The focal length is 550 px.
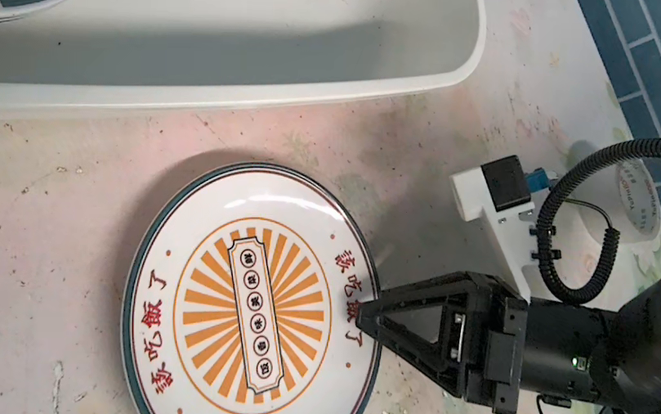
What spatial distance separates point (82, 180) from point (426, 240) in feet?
0.887

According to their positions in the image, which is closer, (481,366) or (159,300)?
(159,300)

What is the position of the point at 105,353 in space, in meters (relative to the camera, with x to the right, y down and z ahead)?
(-0.122, 0.072, 0.308)

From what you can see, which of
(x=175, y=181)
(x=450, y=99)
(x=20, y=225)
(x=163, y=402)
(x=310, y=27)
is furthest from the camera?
(x=450, y=99)

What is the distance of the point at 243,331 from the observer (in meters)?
0.354

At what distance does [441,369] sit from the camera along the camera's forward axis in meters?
0.359

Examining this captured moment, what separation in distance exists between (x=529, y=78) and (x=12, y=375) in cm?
54.2

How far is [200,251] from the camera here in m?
0.344

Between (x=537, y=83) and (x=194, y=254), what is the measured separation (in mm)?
445

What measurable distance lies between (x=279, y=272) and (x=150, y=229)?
9.4 centimetres

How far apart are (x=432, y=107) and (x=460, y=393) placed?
238 millimetres

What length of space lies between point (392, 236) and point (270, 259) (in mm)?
114

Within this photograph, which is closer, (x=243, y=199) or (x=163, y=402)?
(x=163, y=402)

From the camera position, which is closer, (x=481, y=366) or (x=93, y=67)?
(x=93, y=67)

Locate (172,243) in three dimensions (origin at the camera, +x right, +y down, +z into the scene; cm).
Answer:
(-9.5, 1.9, 33.4)

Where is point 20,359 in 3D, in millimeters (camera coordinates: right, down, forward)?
(-154, 69, 283)

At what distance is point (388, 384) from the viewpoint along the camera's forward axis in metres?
0.417

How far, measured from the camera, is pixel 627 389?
31.3cm

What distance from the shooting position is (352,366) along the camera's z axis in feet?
1.287

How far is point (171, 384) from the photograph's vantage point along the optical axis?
1.056 feet

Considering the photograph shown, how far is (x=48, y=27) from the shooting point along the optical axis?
30.9cm

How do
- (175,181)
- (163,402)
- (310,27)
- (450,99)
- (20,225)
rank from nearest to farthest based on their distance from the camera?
(20,225) < (163,402) < (175,181) < (310,27) < (450,99)

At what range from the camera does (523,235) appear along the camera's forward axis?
0.356 meters
